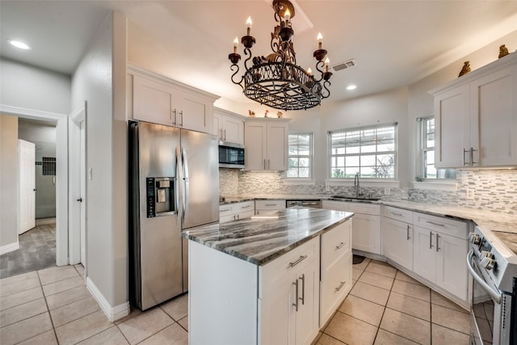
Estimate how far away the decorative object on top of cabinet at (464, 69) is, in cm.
241.4
